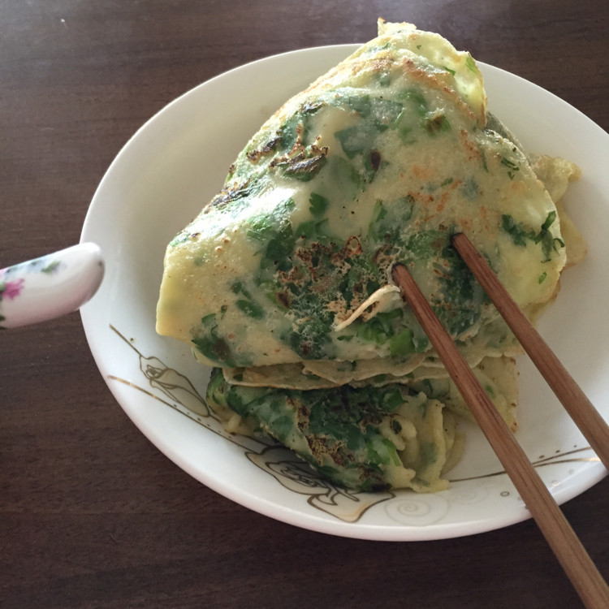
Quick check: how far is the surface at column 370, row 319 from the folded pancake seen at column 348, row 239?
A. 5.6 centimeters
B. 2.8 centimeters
B
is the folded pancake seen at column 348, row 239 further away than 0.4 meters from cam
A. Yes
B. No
B
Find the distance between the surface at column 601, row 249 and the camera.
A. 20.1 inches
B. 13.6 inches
B
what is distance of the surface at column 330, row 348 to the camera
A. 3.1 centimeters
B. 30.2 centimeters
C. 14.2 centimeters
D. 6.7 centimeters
B
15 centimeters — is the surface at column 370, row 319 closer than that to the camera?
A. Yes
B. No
B
